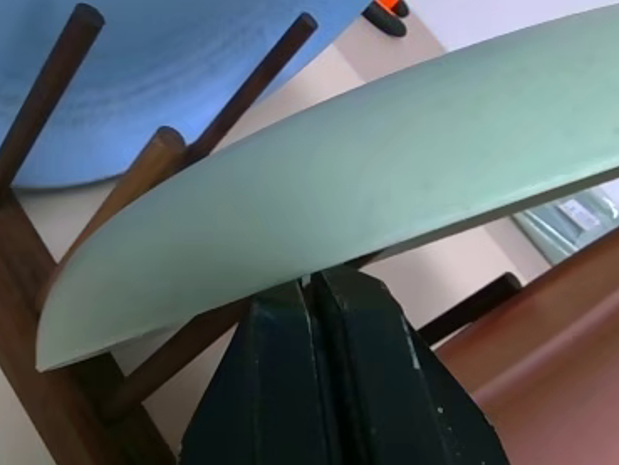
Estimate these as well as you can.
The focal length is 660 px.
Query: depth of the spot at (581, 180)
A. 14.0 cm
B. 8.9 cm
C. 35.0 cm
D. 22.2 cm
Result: B
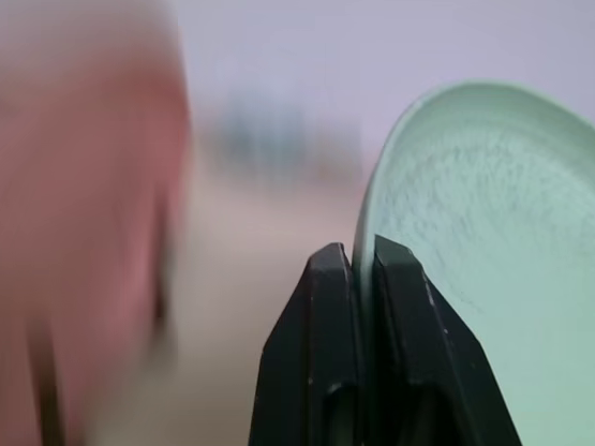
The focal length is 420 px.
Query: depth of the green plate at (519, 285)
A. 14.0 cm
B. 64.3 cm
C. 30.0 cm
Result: A
